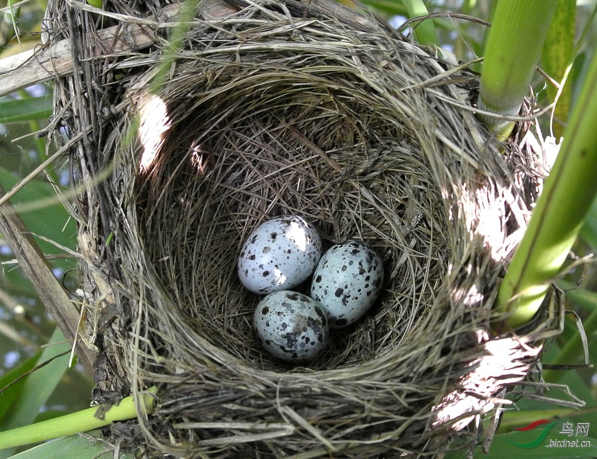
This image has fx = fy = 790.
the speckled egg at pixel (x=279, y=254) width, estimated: 16mm
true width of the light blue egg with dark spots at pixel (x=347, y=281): 15mm
